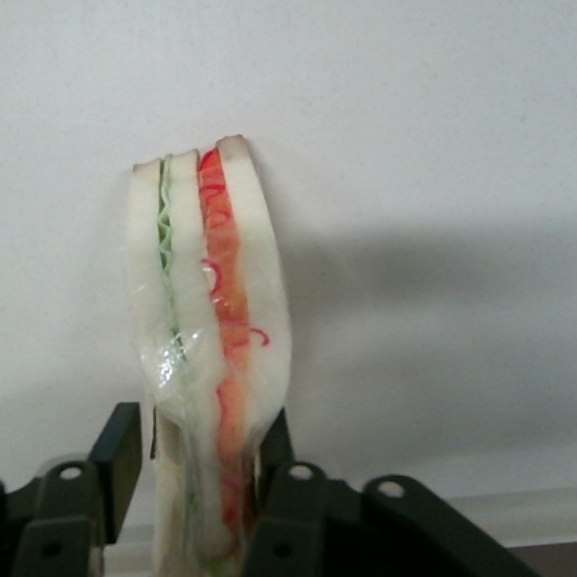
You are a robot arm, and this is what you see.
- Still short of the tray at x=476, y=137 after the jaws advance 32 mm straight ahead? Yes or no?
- Yes.
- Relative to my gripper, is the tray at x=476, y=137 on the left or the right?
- It's right for the tray at x=476, y=137.
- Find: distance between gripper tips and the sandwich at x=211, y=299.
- It's 43 mm.
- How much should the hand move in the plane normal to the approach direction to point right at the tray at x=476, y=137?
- Move 104 mm right and 94 mm up.
